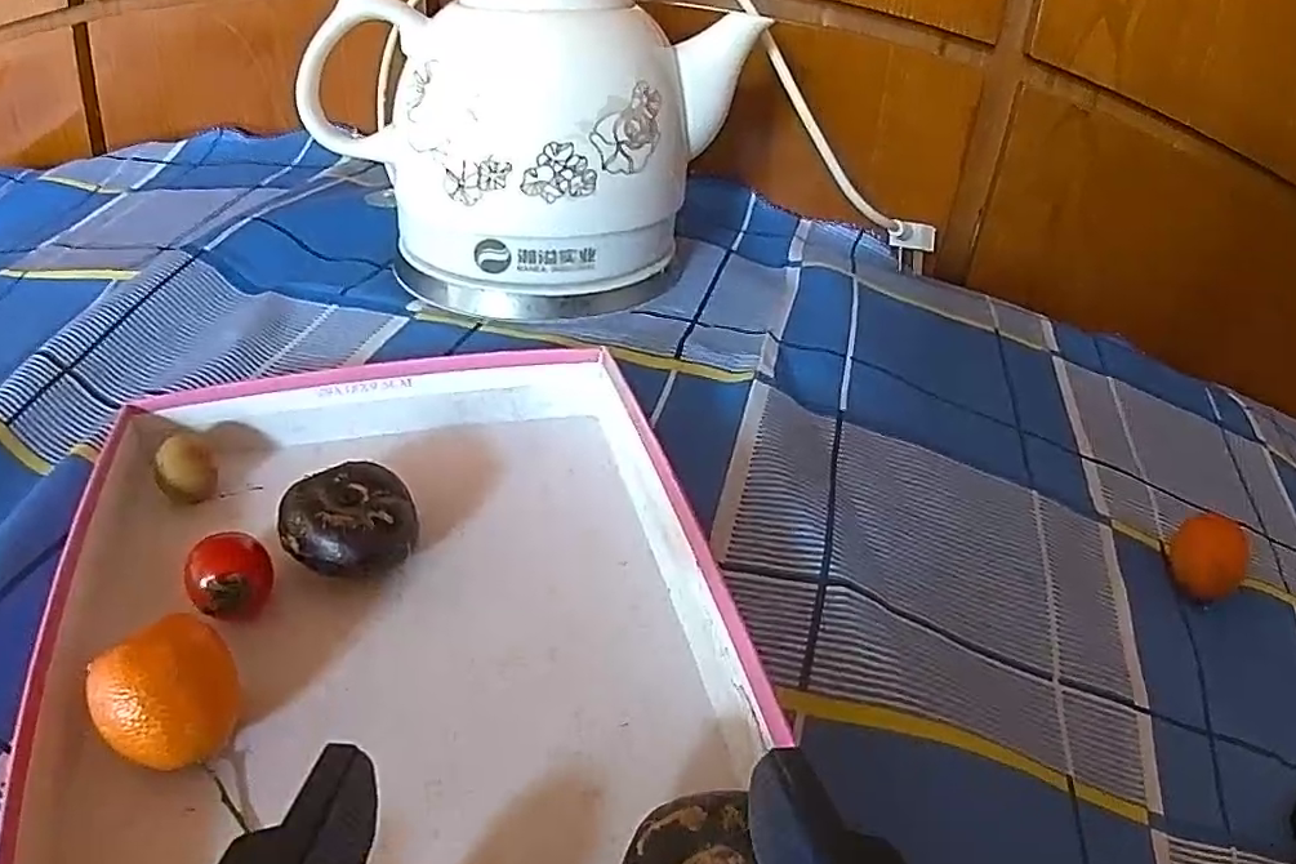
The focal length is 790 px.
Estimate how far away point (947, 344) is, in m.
0.385
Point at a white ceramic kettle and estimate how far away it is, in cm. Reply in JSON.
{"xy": [540, 130], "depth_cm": 30.7}
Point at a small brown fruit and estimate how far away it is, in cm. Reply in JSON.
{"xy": [185, 466], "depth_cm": 25.3}
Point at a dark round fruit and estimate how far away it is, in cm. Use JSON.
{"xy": [347, 517], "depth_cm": 22.8}
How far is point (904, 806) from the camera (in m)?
0.192
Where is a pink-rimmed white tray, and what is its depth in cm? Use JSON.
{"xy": [694, 543], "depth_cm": 22.2}
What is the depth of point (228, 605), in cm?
21.6
